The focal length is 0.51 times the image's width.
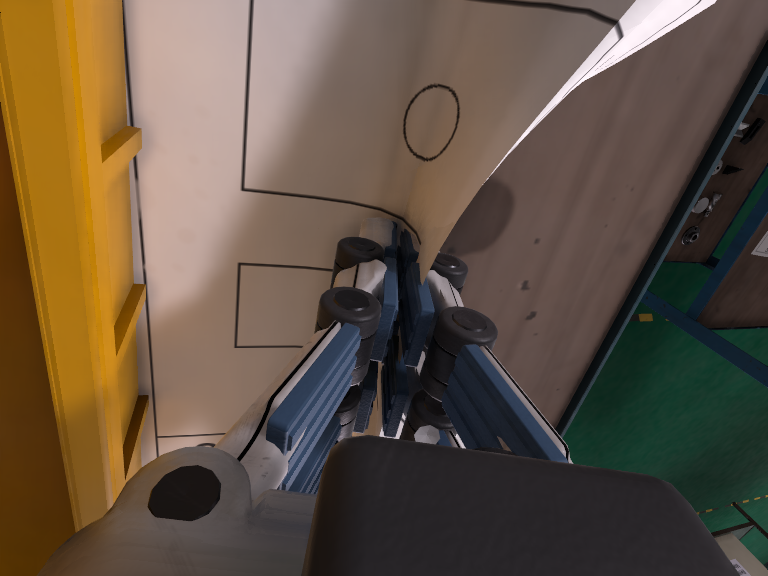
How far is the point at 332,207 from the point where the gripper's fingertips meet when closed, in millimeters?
42

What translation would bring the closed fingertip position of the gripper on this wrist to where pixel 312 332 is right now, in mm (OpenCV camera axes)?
(-34, 17, 35)

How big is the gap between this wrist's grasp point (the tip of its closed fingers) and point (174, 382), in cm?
10.5

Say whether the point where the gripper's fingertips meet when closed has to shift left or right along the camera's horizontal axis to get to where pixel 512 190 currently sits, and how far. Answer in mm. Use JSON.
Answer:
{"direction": "right", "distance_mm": 55}

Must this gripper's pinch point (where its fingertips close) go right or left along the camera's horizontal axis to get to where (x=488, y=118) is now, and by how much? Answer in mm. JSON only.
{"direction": "right", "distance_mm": 27}

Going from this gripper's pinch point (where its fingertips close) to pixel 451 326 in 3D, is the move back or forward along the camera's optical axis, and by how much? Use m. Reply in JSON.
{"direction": "back", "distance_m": 0.056}

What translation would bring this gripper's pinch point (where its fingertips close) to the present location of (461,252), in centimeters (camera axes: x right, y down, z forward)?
(3.4, -2.0, 3.7)

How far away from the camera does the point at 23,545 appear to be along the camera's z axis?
7.81 inches

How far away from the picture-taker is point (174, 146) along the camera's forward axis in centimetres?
13.2

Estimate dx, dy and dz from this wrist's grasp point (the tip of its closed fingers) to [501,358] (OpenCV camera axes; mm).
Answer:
(66, 37, 84)

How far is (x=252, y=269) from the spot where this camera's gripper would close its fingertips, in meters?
0.057

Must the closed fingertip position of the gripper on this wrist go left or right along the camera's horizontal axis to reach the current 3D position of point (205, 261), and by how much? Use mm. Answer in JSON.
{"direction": "left", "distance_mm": 70}

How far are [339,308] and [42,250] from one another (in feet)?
0.190

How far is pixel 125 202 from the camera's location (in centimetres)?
12.9

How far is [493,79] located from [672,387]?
2799 mm

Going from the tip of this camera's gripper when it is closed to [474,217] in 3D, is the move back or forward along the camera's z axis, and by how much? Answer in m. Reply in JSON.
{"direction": "forward", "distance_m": 0.029}

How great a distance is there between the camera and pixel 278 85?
13.1cm

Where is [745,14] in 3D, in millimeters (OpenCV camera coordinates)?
(147, -112, 165)

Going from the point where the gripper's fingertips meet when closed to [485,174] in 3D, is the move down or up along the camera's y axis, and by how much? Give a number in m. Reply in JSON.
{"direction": "up", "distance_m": 0.032}

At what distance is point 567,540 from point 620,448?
3.054 m
